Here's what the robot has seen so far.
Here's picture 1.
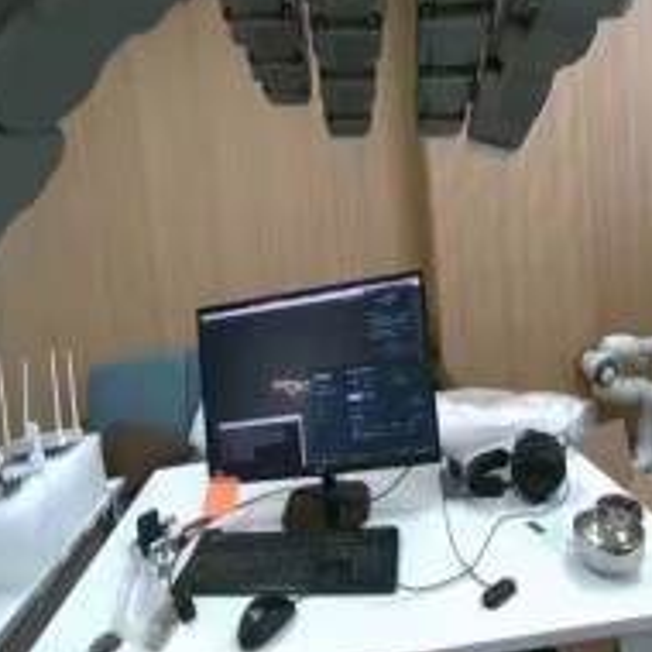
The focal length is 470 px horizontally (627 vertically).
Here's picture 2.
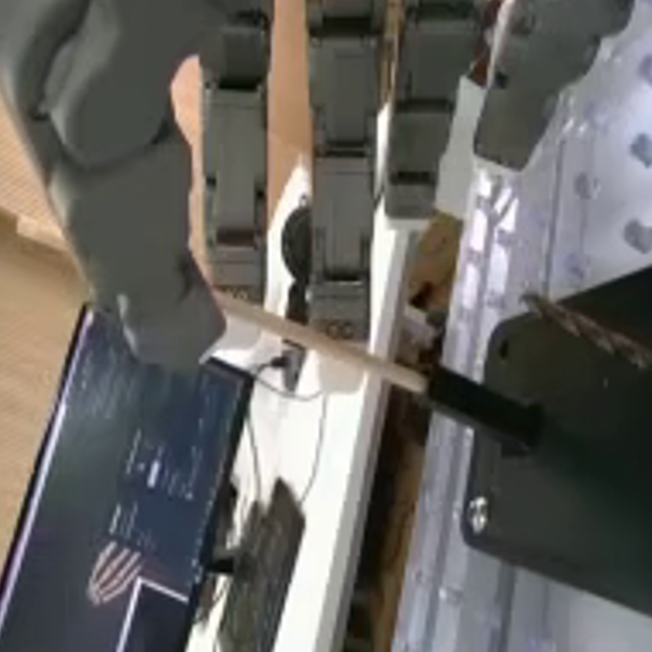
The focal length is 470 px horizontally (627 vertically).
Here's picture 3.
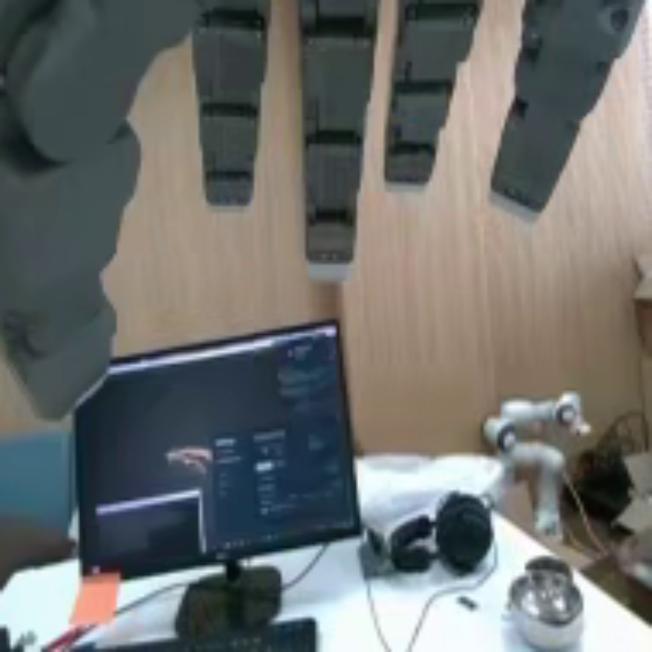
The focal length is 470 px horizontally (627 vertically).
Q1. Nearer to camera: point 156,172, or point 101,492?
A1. point 101,492

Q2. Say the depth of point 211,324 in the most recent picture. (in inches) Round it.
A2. around 103 in

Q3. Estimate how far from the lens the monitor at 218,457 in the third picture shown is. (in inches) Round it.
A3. around 37 in

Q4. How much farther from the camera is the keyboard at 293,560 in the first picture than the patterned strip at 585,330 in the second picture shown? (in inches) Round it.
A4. 34 in

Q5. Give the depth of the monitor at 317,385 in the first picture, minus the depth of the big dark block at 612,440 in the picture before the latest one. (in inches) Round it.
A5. 38 in

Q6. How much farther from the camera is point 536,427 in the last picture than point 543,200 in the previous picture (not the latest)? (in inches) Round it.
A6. 101 in

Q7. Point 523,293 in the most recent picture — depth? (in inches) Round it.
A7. around 115 in

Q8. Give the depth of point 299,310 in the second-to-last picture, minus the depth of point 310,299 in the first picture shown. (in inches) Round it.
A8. -9 in

